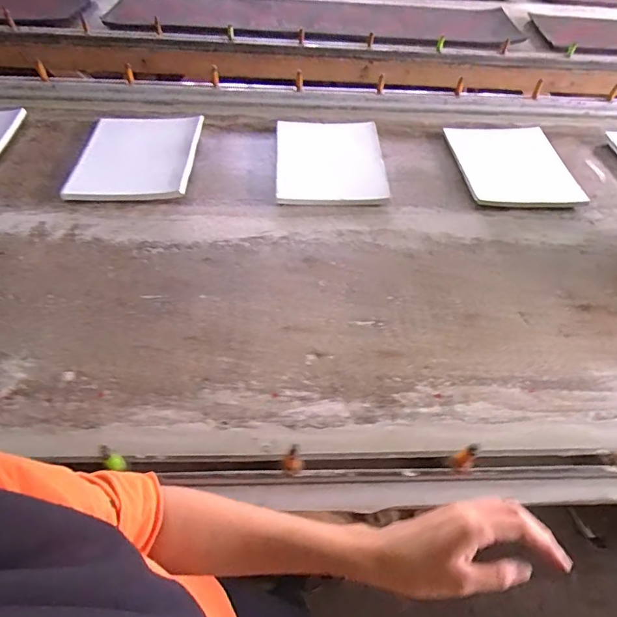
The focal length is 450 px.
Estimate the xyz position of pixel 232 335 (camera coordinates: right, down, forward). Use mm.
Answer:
(-107, 38, 643)

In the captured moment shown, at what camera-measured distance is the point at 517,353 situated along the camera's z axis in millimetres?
648

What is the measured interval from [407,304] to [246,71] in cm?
110.2

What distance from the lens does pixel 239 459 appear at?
500mm

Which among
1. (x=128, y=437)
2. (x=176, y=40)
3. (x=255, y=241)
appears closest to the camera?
(x=128, y=437)

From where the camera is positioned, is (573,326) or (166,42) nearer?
(573,326)

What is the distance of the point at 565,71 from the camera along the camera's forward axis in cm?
143.7

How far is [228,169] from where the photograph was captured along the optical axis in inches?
35.22

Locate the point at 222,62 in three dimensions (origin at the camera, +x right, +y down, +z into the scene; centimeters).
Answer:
(-26.5, -75.5, 139.5)

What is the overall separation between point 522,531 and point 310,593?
3.338 ft

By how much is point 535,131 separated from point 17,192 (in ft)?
3.565

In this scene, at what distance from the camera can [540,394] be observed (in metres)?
0.608

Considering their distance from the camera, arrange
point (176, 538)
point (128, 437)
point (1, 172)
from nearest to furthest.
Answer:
point (176, 538) → point (128, 437) → point (1, 172)

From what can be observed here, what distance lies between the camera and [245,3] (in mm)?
1590

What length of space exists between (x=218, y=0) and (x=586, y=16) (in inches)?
52.45

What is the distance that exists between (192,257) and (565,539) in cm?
127.5

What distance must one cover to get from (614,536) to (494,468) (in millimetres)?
1114

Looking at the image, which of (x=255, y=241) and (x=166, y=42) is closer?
(x=255, y=241)

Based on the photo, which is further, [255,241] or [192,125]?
[192,125]

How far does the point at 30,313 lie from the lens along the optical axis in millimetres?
652

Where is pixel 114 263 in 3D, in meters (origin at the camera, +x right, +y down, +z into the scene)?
(-0.306, -0.070, 0.714)

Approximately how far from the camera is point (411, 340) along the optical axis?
653 millimetres

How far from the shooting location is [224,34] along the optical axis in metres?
1.334
